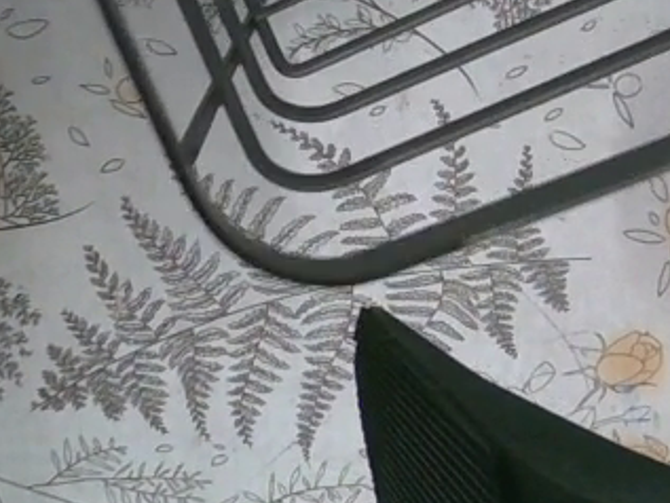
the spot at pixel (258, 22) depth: 9.3in
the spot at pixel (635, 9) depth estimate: 9.7in
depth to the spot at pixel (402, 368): 4.7in
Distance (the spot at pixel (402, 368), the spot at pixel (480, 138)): 5.6in
